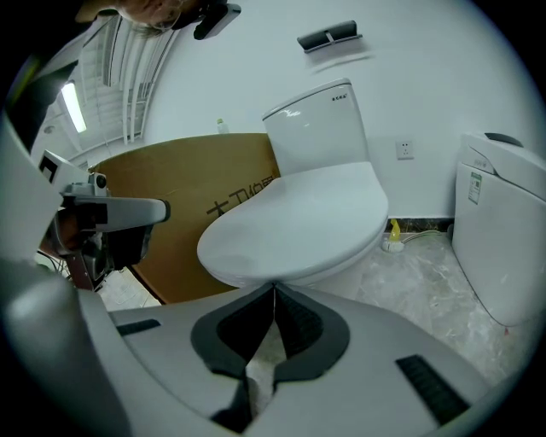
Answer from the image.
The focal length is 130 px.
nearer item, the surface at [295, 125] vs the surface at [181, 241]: the surface at [181, 241]
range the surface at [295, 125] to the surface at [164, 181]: 0.446 m
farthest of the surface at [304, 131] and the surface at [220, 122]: the surface at [220, 122]
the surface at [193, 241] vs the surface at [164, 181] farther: the surface at [193, 241]
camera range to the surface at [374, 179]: 0.210 m
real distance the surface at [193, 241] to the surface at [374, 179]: 0.432 m
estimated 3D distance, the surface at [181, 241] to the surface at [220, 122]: 0.619 m
